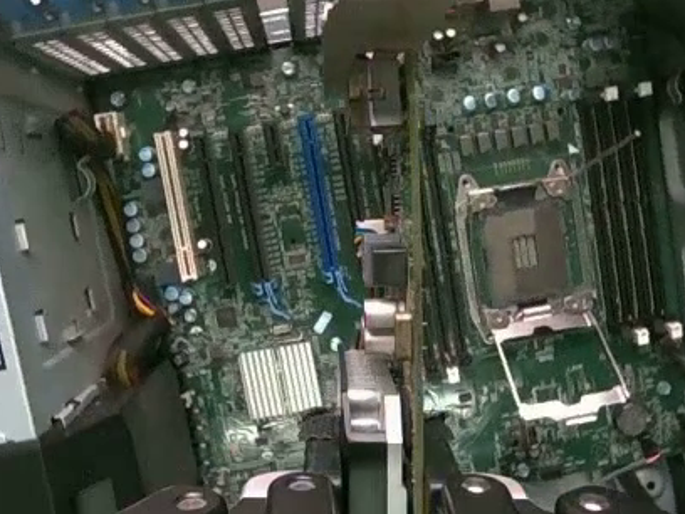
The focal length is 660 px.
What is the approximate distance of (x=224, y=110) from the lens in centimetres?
38.3

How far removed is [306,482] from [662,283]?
1.162 feet

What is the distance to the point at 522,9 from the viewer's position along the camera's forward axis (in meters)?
0.384

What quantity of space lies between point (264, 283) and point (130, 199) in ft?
0.305

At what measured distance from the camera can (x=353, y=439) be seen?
126 millimetres

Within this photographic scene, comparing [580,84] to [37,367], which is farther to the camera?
[580,84]

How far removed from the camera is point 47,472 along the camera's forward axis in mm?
252

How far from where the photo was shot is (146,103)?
381mm

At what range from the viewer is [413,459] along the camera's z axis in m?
0.126

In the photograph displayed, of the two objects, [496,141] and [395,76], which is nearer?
[395,76]

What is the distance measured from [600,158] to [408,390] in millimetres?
302

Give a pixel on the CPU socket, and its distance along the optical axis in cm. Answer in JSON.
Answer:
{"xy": [522, 246], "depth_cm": 39.7}

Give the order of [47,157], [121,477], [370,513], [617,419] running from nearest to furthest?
1. [370,513]
2. [121,477]
3. [47,157]
4. [617,419]

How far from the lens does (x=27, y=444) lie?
25.1 cm

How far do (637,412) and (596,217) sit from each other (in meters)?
0.122

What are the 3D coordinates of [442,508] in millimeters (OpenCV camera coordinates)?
(16, 41, 108)

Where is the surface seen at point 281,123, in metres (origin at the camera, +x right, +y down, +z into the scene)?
(-0.036, -0.078, 0.385)

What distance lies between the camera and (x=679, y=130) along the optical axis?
0.381 m
